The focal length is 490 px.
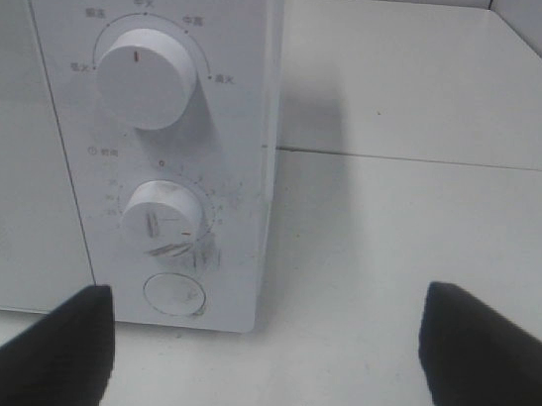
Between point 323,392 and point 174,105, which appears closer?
point 174,105

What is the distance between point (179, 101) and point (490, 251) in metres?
0.31

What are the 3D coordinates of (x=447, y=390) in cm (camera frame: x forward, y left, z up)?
(10.9, -3.8, -4.0)

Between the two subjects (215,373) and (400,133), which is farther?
(400,133)

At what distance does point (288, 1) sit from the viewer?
93.6 centimetres

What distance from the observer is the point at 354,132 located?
54.7cm

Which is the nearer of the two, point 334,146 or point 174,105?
point 174,105

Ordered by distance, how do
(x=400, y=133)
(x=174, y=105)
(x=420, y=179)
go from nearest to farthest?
(x=174, y=105) → (x=420, y=179) → (x=400, y=133)

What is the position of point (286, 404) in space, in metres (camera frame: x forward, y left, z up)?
(0.287, -0.009, -0.115)

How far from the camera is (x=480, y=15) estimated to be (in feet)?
3.10

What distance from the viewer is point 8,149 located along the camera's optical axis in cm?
23.6

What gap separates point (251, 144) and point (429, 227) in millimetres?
253

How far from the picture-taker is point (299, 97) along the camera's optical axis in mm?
606

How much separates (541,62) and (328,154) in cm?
46.5

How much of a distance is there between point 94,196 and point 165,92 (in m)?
0.08

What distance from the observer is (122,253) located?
0.27 metres

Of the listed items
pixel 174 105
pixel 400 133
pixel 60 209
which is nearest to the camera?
pixel 174 105

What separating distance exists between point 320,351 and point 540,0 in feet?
2.43

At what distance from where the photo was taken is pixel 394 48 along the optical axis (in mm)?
772

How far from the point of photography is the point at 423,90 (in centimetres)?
64.8

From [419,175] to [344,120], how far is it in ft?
0.40

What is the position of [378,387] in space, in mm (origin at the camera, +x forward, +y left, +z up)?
(300, -64, -110)

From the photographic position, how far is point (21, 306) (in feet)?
1.00
